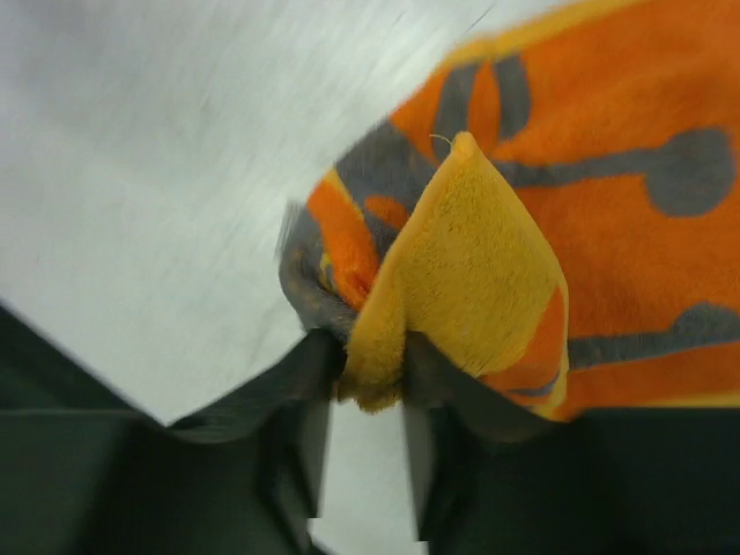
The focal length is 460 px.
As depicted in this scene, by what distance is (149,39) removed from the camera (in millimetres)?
231

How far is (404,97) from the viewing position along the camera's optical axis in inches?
8.32

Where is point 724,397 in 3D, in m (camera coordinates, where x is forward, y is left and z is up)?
(0.189, -0.150, -0.051)

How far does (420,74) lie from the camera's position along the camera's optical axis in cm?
20.8

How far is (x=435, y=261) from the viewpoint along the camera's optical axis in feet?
0.462

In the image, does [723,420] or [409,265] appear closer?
[723,420]

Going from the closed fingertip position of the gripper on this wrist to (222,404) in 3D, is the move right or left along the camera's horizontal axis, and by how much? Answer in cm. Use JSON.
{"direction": "left", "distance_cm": 2.4}

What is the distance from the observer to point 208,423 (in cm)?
7.1

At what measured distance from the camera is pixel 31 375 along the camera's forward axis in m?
0.298

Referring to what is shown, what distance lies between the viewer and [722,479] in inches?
1.15

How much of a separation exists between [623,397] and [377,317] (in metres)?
0.142

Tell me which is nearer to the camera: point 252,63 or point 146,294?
point 252,63

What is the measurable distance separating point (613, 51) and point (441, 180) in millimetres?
114

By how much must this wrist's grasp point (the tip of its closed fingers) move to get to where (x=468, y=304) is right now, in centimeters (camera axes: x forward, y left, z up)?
(0.1, -3.6, 0.9)

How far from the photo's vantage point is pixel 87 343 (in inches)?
11.16

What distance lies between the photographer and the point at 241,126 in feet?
0.759

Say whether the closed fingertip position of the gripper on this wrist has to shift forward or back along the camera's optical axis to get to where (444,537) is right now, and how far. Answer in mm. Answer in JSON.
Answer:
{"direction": "back", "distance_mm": 80}

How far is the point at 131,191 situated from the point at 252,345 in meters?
0.110

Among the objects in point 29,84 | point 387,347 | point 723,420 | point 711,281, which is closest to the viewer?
point 723,420

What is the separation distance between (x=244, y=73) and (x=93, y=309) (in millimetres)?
170

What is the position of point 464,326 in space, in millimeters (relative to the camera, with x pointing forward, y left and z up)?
(152, -32, -17)

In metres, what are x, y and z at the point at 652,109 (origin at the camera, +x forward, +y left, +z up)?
(0.186, -0.118, 0.069)

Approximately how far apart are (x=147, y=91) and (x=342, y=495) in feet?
0.823

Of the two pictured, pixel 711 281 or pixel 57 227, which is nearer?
pixel 711 281

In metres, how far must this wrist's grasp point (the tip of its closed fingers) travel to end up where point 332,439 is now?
0.137

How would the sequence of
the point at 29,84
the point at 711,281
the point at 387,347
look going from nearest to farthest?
the point at 387,347 → the point at 711,281 → the point at 29,84
